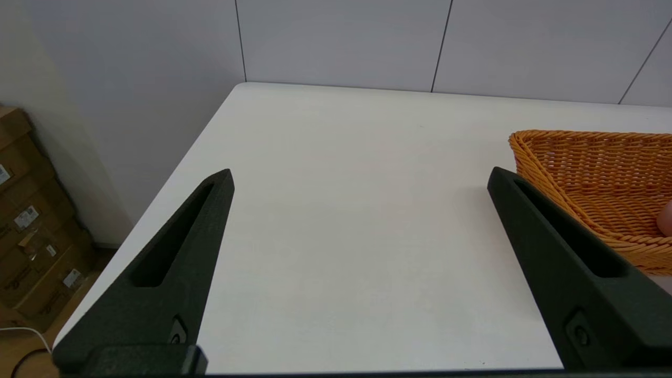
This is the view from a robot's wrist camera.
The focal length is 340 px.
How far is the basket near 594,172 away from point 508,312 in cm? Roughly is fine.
Estimated: 26 cm.
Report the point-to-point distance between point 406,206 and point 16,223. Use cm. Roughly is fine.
Around 89 cm, point to point.
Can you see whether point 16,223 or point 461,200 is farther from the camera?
Farther: point 16,223
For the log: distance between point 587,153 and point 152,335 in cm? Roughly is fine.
About 52 cm, straight-line.
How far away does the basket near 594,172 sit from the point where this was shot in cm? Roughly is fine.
Maybe 45 cm.
